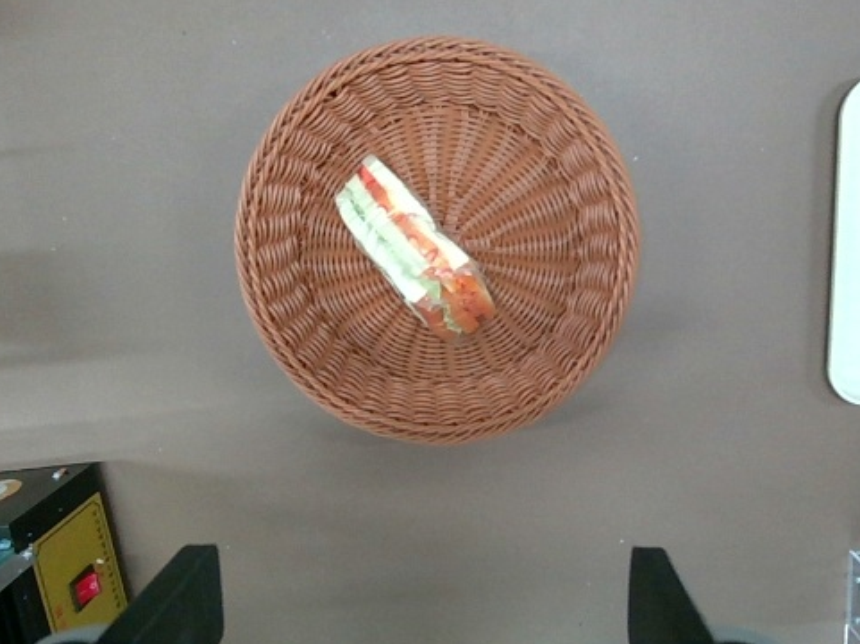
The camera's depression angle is 78 deg.
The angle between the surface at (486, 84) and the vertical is 44 deg.
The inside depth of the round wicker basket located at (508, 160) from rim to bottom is 4.7 cm.
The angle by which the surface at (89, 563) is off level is 89 deg.
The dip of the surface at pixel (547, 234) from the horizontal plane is 5 deg.
